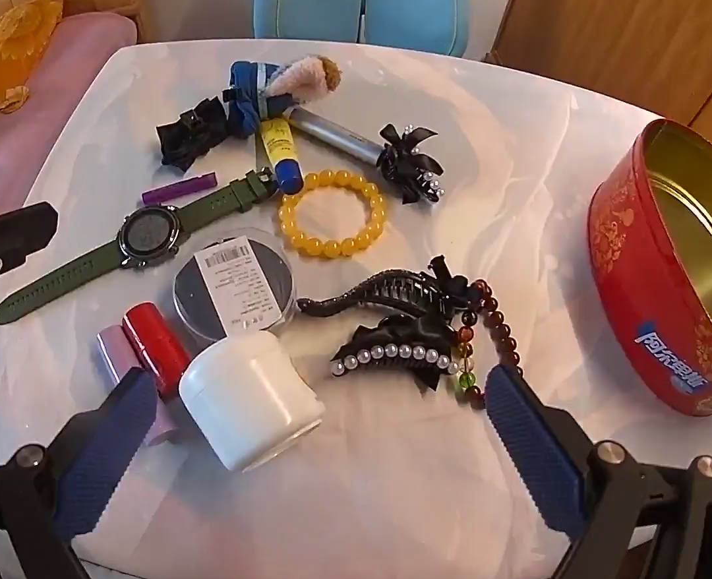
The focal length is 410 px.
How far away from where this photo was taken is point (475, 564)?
20.7cm

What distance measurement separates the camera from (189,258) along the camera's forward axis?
262 millimetres

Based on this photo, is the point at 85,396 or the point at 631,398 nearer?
the point at 85,396

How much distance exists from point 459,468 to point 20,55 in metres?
1.112

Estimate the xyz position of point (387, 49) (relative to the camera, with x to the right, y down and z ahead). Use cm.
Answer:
(3.7, -24.5, 36.4)

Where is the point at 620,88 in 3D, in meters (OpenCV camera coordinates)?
(0.499, -0.352, 0.561)

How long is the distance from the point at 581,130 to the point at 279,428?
39.6 centimetres

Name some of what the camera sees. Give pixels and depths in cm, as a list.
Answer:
- green watch (148, 238): 25.3 cm
- red tin (643, 291): 23.7 cm
- glossy white marbled desk (385, 475): 22.5 cm

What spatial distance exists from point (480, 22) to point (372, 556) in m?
1.327

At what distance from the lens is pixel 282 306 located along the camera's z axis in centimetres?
23.9

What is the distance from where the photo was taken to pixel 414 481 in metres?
0.225

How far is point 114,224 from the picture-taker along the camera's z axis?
0.265 metres

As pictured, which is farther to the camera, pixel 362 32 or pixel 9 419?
pixel 362 32

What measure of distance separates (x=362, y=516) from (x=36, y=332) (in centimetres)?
25.6

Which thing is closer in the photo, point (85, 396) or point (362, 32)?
point (85, 396)

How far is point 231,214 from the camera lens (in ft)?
0.909

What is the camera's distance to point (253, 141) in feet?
0.997

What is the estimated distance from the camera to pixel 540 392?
25.3 cm
